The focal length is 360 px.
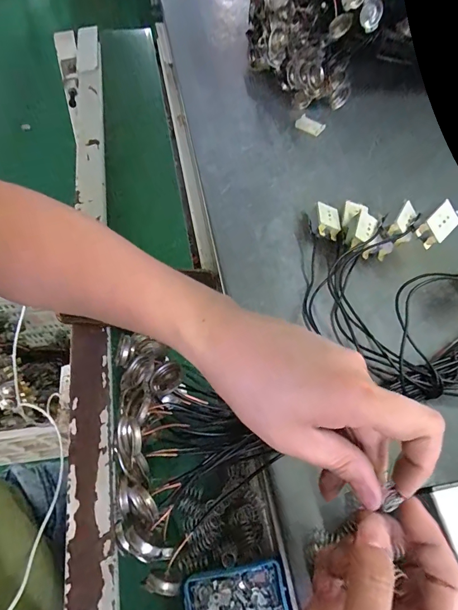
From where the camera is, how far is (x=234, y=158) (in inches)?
18.92

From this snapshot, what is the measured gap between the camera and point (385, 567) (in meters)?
0.169

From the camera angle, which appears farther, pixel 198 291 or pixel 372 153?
pixel 372 153

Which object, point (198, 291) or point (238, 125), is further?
point (238, 125)

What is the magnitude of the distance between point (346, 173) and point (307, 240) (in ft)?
0.482

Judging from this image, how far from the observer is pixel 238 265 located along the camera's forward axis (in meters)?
0.395

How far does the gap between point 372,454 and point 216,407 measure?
0.394 feet

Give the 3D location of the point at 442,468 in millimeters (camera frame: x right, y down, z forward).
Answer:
(173, 133, 295)

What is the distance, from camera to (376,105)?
0.555 meters

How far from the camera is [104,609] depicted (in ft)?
0.876

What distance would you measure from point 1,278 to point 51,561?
0.800 ft

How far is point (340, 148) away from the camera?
0.521 metres

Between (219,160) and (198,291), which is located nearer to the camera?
(198,291)

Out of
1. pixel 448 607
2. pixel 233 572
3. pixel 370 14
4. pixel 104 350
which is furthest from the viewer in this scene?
pixel 370 14

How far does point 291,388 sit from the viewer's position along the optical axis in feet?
0.622

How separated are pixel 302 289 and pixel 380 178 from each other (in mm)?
230

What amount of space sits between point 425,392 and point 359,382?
0.571ft

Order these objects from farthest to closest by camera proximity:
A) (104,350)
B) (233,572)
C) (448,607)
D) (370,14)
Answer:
1. (370,14)
2. (104,350)
3. (233,572)
4. (448,607)

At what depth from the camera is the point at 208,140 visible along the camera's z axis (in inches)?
19.88

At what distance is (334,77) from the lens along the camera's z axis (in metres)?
0.479

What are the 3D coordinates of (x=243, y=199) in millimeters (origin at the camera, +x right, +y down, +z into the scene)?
(18, -130, 444)

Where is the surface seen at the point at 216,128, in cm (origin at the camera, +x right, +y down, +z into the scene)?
(-1.7, -25.1, 51.4)

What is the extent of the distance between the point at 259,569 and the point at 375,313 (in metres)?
0.259
